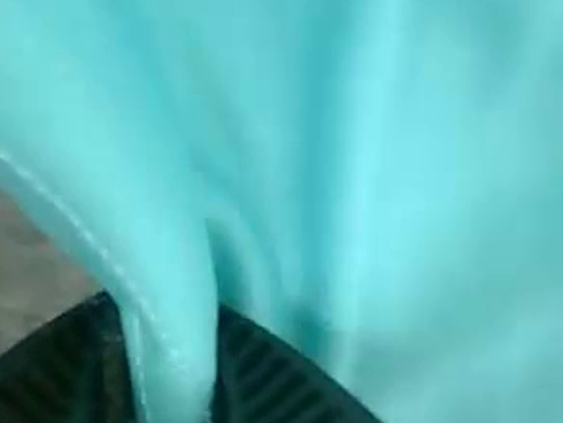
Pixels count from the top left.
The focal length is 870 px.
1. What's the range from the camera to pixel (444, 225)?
around 0.143 metres
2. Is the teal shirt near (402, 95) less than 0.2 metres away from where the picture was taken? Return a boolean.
true
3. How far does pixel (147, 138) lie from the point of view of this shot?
around 0.130 metres
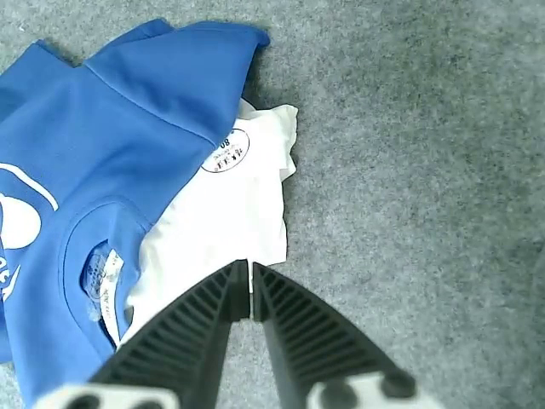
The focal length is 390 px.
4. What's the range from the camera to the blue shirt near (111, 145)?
around 0.222 metres
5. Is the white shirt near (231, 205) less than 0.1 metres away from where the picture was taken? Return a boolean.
false
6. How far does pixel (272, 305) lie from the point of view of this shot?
around 0.111 metres
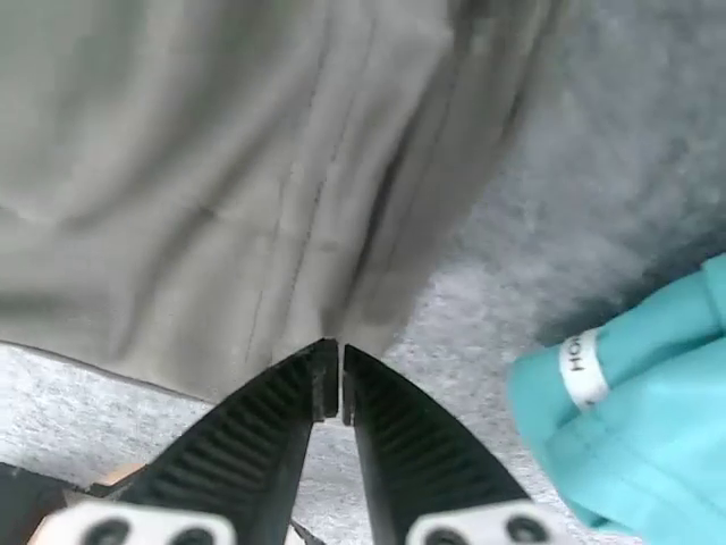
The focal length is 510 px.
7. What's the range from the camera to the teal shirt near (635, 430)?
around 0.118 metres
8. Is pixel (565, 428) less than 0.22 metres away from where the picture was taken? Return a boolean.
true
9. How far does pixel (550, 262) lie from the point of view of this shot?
around 0.139 metres
